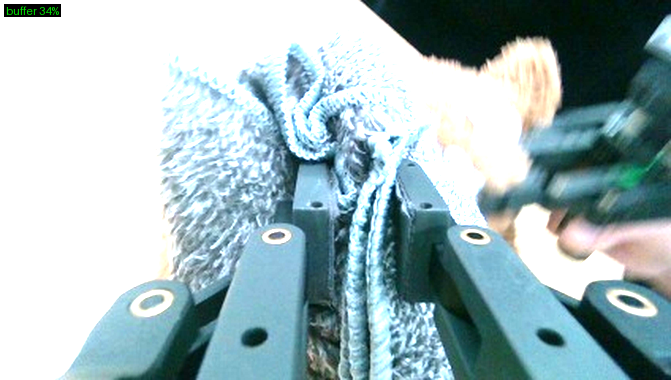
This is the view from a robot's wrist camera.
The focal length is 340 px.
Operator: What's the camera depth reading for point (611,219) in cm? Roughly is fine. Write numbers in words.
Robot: Nineteen centimetres
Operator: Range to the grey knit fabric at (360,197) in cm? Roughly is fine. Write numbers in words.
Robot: Ten centimetres
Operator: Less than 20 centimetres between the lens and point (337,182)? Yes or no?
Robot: Yes
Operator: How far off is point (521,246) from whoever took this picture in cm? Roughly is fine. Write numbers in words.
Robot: Thirty-five centimetres
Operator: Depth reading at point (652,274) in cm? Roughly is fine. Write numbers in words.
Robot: Twenty-four centimetres
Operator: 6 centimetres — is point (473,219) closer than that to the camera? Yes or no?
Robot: No
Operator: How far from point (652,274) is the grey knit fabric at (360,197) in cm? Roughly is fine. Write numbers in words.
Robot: Twenty-seven centimetres
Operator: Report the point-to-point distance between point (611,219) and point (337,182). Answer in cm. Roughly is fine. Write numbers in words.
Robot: Seventeen centimetres
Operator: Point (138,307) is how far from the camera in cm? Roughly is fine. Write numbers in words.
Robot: Six centimetres
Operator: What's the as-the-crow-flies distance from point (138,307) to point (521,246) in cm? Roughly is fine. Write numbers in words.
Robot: Thirty-seven centimetres
